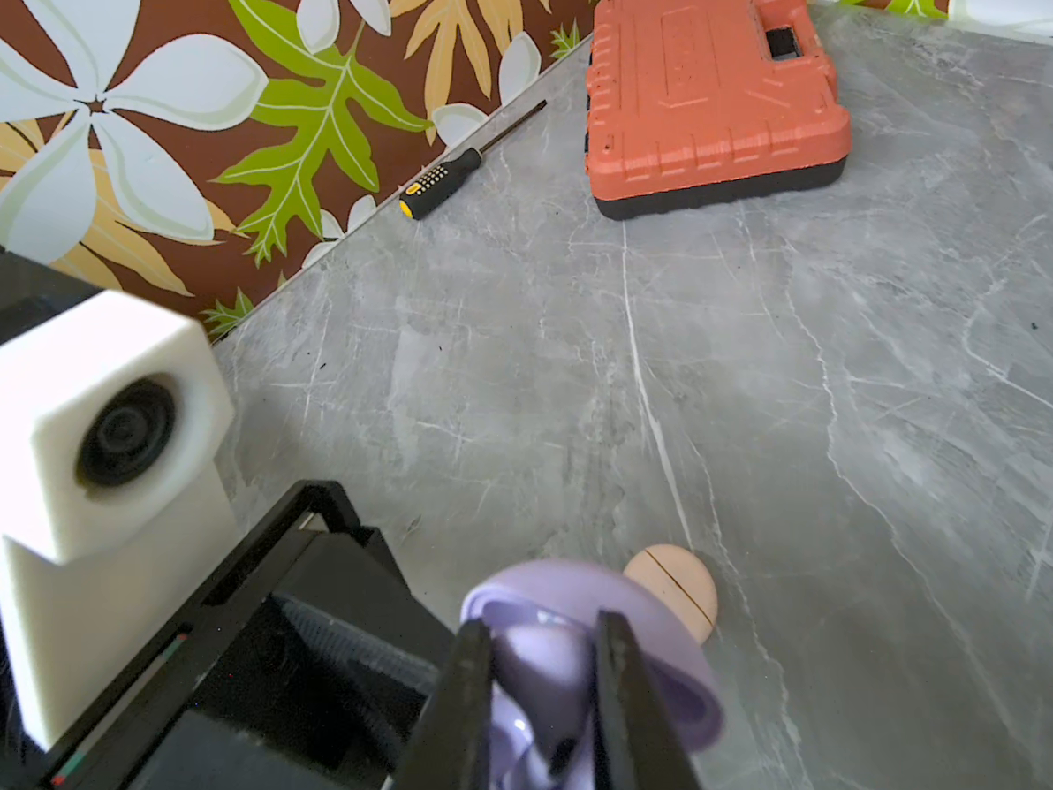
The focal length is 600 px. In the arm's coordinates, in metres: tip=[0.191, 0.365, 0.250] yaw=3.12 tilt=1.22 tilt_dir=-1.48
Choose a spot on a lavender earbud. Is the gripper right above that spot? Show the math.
Lavender earbud: pixel (534, 666)
Going straight down, the gripper lands at: (544, 663)
Gap right in the image: about -0.002 m
Gap up in the image: about 0.000 m
Image right, in the arm's axes = (cos(yaw), sin(yaw)) = (cos(3.12), sin(3.12)) = (-1.000, 0.022)
Image up, in the arm's axes = (-sin(yaw), cos(yaw)) = (-0.022, -1.000)
Move = gap right * image right + gap up * image up = -0.002 * (-1.000, 0.022) + 0.000 * (-0.022, -1.000) = (0.002, 0.000) m
Goal = tip + move = (0.191, 0.365) + (0.002, 0.000) = (0.193, 0.365) m
Distance to move = sqrt(0.002^2 + 0.000^2) = 0.002 m
Lined up (within 0.02 m)? 0.002 < 0.02, so yes
